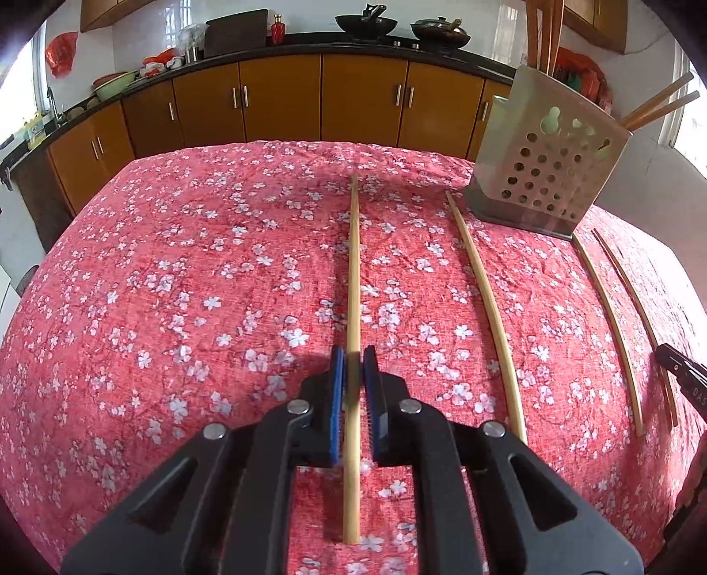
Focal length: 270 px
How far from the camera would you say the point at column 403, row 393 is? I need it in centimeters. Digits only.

8.9

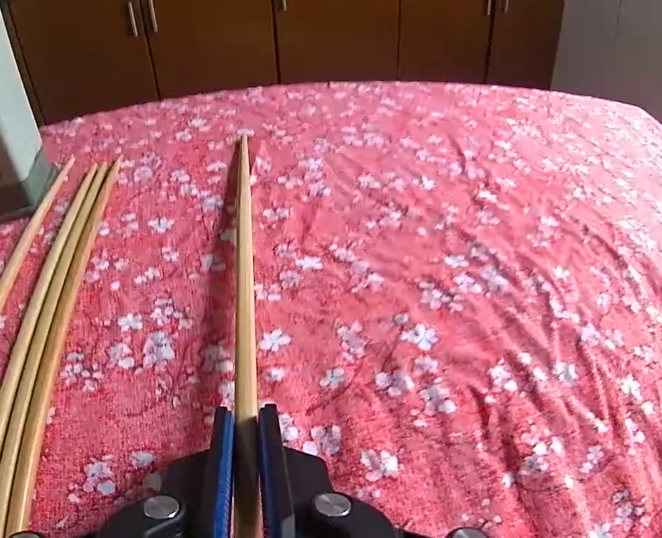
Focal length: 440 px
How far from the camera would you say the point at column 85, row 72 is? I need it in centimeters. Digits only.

111.2

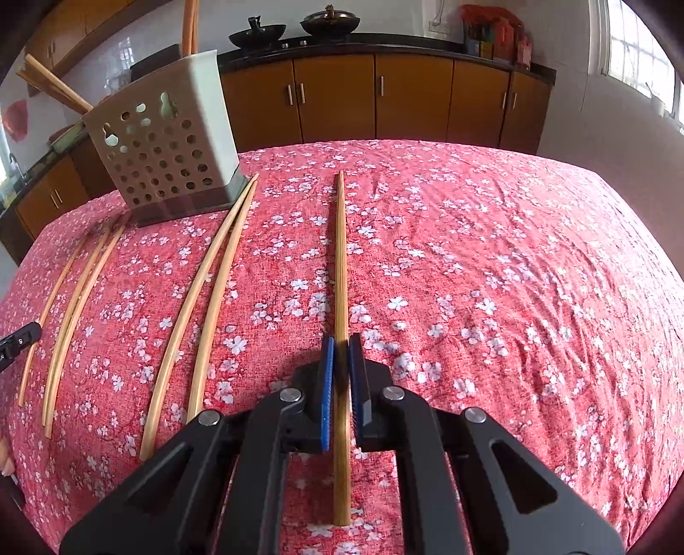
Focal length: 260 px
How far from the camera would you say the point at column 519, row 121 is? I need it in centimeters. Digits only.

115.0

